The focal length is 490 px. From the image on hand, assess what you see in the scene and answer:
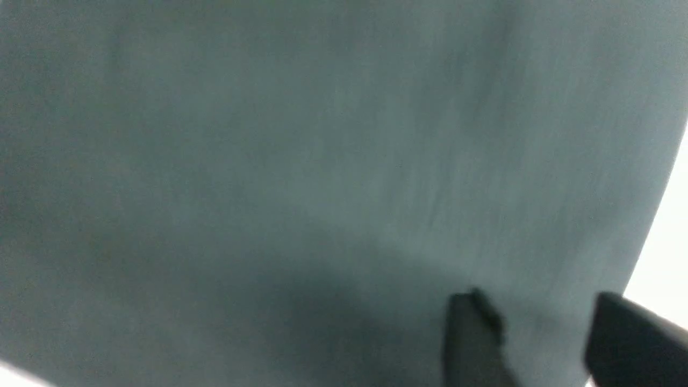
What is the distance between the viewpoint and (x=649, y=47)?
7.06 inches

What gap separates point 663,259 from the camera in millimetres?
196

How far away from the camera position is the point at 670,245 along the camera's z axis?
19.6 centimetres
